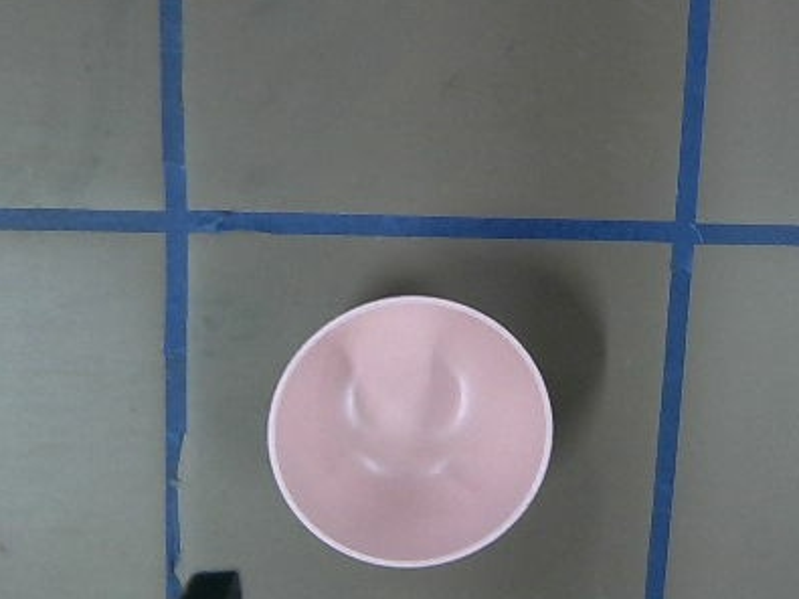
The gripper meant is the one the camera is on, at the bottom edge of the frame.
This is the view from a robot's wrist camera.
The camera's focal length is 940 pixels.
* **the bowl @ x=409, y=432 z distance from camera:** 0.438 metres
* **the bowl horizontal offset from tool tip:** 0.035 metres left
